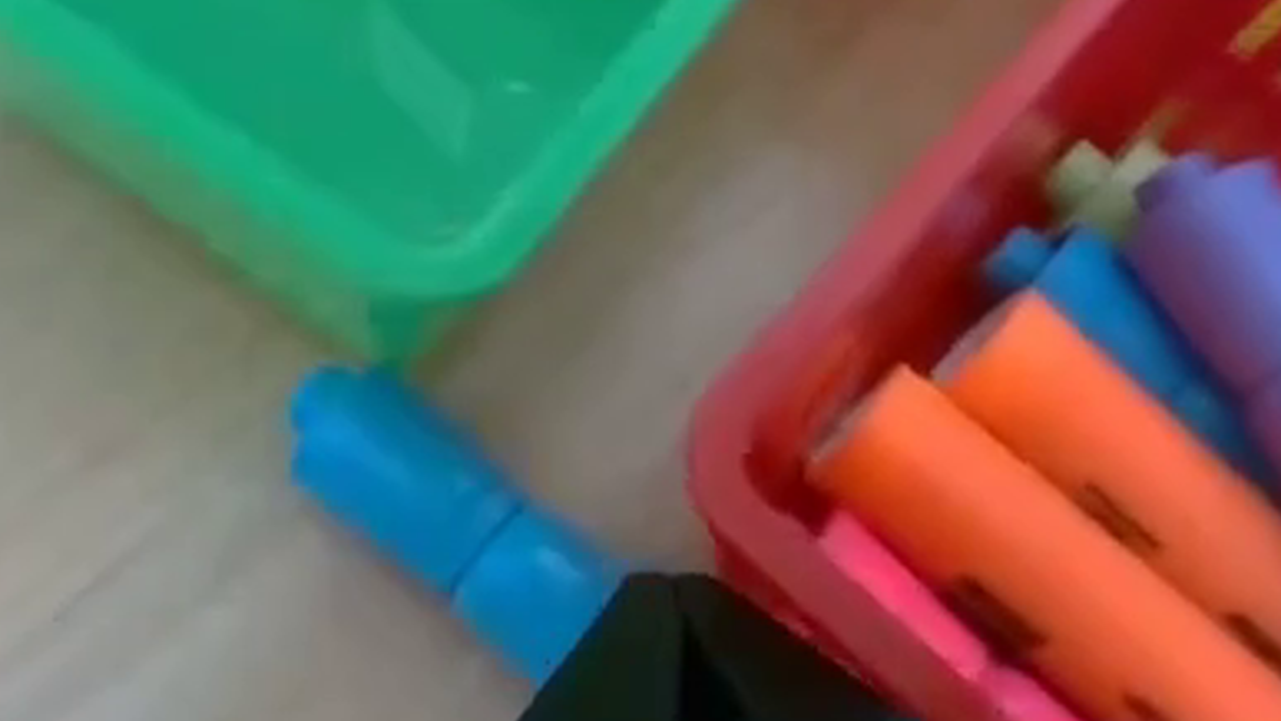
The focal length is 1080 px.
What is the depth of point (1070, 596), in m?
0.112
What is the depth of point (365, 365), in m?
0.131
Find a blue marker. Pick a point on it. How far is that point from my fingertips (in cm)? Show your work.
Where the fingertips would meet: pixel (658, 610), depth ≈ 11.0 cm
Blue marker: pixel (392, 464), depth ≈ 12.1 cm
Ahead = object depth - fingertip depth = 12.1 - 11.0 = 1.1 cm
Right of the fingertips ≈ -2.9 cm
Down from the fingertips ≈ -1.4 cm
Straight-line distance = √(ahead² + right² + down²) = √(1.1² + (-2.9)² + (-1.4)²) = 3.4 cm
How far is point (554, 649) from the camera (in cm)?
11.8
